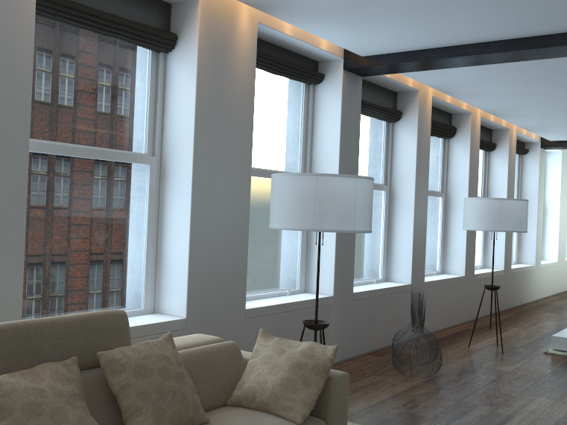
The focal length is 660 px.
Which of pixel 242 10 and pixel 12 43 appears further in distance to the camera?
pixel 242 10

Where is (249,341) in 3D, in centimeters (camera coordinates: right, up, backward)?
(-28, -105, -538)

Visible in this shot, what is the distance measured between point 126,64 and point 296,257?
2692 millimetres

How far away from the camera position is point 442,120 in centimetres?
935

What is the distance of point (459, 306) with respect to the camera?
30.7 feet

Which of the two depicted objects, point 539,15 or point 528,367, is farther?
point 528,367

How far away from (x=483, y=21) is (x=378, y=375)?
10.5ft

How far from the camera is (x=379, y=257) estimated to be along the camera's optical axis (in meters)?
8.01

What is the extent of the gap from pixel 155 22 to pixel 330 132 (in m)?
2.32

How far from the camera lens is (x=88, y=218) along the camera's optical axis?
4.41 meters

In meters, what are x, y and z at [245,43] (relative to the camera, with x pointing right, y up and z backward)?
(-0.30, 1.34, -5.20)

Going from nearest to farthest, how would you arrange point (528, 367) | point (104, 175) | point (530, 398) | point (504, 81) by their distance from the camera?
point (104, 175)
point (530, 398)
point (528, 367)
point (504, 81)

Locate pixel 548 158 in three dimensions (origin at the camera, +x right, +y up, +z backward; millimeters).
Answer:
(5625, 1156, -14229)

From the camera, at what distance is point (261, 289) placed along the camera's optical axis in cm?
607

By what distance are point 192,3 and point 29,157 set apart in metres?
1.68

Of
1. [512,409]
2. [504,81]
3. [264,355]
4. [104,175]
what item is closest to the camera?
[264,355]

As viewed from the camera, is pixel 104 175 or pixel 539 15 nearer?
pixel 104 175

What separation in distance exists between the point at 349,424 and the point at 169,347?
5.91 ft

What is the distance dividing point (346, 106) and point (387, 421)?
122 inches

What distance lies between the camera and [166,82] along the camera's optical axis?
16.2 feet

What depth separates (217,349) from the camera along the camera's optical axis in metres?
3.79

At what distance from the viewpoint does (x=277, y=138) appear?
20.5 feet

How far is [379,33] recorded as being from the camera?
552 cm
